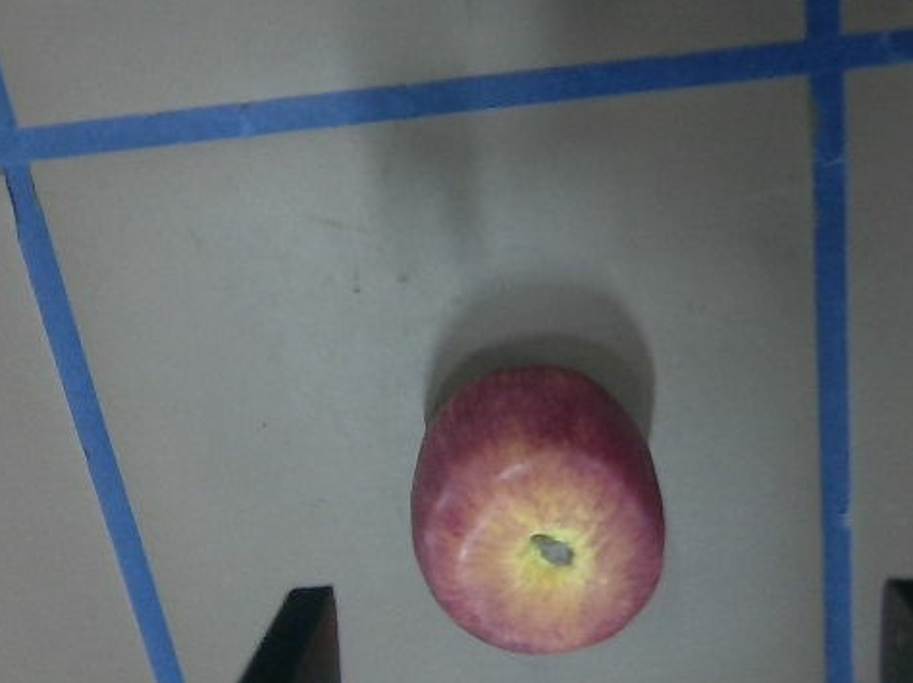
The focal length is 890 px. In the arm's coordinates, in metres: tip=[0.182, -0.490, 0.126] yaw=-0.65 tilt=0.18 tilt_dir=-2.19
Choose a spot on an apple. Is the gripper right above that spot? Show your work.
Apple: pixel (536, 501)
Where the gripper would land: (579, 403)
Offset right in the image ~ -0.012 m
Offset up in the image ~ -0.018 m
Image right, in the arm's axes = (cos(yaw), sin(yaw)) = (cos(-0.65), sin(-0.65)) = (0.796, -0.605)
Image up, in the arm's axes = (-sin(yaw), cos(yaw)) = (0.605, 0.796)
Move = offset right * image right + offset up * image up = -0.012 * (0.796, -0.605) + (-0.018) * (0.605, 0.796) = (-0.020, -0.007) m
Target = tip + move = (0.182, -0.490) + (-0.020, -0.007) = (0.162, -0.497) m
Distance to move = sqrt((-0.020)**2 + (-0.007)**2) = 0.021 m
Lined up (within 0.02 m)? 0.021 >= 0.02, so no
